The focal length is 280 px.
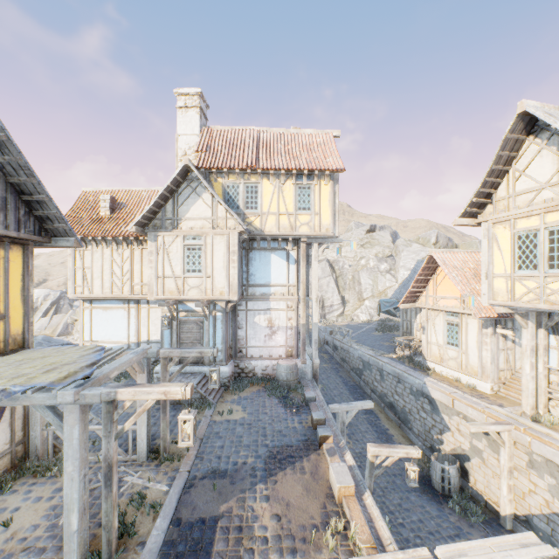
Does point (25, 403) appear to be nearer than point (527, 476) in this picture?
Yes

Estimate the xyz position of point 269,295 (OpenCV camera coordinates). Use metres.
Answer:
(-0.49, 0.79, 13.66)

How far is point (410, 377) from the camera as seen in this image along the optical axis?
13.9m

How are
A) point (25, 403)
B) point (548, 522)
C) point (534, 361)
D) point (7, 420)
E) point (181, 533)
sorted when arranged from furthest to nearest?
point (534, 361), point (548, 522), point (7, 420), point (181, 533), point (25, 403)

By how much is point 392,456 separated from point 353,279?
41720mm

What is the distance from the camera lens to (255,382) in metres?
13.1

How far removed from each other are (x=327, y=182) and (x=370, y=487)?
1173 cm

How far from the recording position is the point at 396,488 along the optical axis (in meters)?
10.9

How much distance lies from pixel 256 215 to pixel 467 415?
39.1 feet

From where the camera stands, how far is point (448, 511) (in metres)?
9.86

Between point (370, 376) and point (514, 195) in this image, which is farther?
point (370, 376)

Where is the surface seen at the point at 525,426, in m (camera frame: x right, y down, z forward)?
(7.94, 4.75, 9.02)

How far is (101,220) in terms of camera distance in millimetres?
14156

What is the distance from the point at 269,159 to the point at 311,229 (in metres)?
3.92

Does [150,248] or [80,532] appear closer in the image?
[80,532]

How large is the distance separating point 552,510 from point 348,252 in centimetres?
4456

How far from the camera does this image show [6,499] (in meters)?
6.22

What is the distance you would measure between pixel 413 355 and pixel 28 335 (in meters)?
17.7

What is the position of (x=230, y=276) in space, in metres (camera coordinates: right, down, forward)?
(-2.20, -0.14, 12.45)

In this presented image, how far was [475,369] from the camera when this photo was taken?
12695 mm

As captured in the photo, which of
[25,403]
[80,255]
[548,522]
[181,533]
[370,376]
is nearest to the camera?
[25,403]

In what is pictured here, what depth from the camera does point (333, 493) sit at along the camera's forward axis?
6375mm

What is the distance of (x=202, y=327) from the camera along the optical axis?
1262 centimetres
